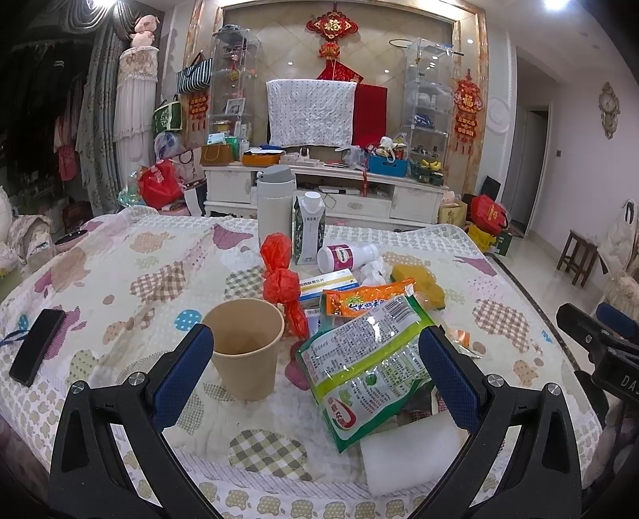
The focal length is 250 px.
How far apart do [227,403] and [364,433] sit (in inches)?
5.19

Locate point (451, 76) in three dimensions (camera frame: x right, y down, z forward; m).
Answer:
(1.112, -1.515, 1.359)

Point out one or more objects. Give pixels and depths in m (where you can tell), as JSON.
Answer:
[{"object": "brown paper cup", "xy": [247, 347]}, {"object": "white bottle", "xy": [348, 256], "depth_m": 0.408}, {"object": "green snack wrapper", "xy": [372, 359], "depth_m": 0.190}, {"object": "medicine box", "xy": [328, 282], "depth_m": 0.351}, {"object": "orange wrapper", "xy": [368, 298], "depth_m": 0.318}]

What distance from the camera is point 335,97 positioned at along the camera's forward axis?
1.706 metres

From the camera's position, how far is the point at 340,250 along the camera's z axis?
0.407m

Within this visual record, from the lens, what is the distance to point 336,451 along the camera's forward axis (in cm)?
16.6

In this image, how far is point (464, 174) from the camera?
1.842m

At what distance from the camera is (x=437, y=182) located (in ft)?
5.256

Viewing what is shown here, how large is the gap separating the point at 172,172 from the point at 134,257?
174.8 cm

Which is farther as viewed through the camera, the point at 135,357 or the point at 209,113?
the point at 209,113

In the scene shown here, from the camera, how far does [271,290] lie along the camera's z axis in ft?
0.939

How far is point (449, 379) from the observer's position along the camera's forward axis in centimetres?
7.6

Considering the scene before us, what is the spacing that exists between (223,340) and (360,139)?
199.5 cm

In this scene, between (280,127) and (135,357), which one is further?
(280,127)

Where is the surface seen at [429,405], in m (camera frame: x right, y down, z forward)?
(0.105, 0.133, 0.181)

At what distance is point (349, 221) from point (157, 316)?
5.484 ft

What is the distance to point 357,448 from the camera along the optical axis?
6.65 inches

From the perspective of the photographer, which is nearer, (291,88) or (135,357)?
(135,357)
